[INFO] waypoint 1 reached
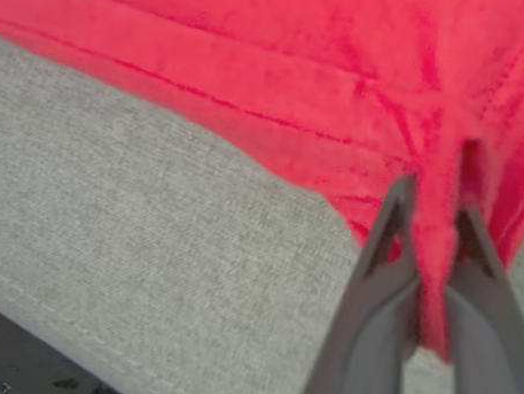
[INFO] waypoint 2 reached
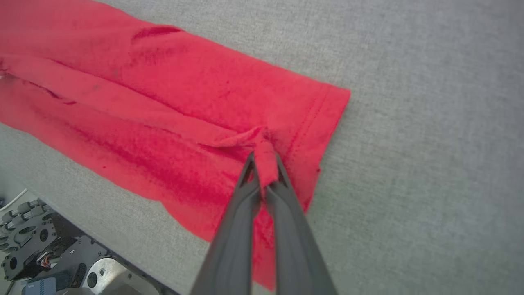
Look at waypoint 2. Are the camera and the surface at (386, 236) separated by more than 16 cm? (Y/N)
N
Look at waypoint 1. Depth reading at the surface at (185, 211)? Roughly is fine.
Estimated at 16 cm.
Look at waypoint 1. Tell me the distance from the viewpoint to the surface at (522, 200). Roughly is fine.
The surface at (522, 200) sits about 11 cm away.
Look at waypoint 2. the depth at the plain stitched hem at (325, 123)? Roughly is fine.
It's roughly 12 cm from the lens.
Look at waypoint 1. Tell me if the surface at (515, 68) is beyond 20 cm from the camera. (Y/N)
N
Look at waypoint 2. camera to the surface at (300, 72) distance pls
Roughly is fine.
14 cm, roughly.
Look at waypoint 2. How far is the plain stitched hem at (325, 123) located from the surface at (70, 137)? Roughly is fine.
Estimated: 20 cm.
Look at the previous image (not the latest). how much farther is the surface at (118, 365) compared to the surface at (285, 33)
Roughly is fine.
The surface at (118, 365) sits 4 cm further back.
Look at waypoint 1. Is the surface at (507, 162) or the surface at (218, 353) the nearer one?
The closer one is the surface at (507, 162).
